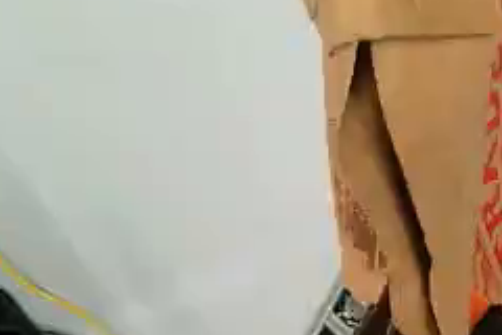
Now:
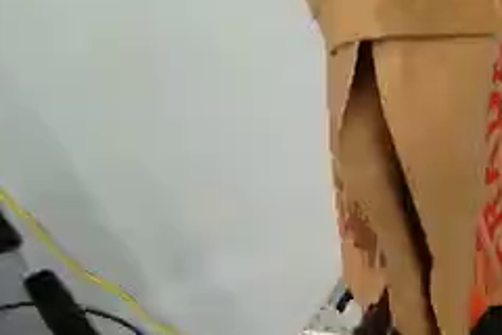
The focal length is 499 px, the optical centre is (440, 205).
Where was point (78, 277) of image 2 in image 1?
[35, 297]
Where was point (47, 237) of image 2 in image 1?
out of view
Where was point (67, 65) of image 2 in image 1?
[11, 68]
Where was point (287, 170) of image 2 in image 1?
[259, 182]
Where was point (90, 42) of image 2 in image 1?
[35, 42]
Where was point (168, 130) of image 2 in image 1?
[126, 139]
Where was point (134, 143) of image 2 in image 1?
[89, 152]
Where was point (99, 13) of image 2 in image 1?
[43, 9]
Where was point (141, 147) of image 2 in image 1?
[96, 157]
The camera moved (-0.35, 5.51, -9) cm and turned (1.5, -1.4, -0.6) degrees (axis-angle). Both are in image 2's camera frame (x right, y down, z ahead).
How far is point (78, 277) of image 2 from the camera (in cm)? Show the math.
Same point in image 1: (35, 297)
Lens distortion: small
Without the rotation = (35, 297) rotated by (-1.5, 1.4, 0.6) degrees = (52, 305)
Shift in y = 305 - 277 = 28 px
Pixels from centre = 305 - 205 = 100 px
Depth = (focal length · move down - pixels from centre · move ahead) / shift = (499 · 5.51 - 100 · (-9)) / 28 = (2749.49 - (-900)) / 28 = 3649.49 / 28 = 130.3 cm
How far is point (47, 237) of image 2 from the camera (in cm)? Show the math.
Same point in image 1: out of view, so can't triangulate
Depth by eye ≈ 128.7 cm
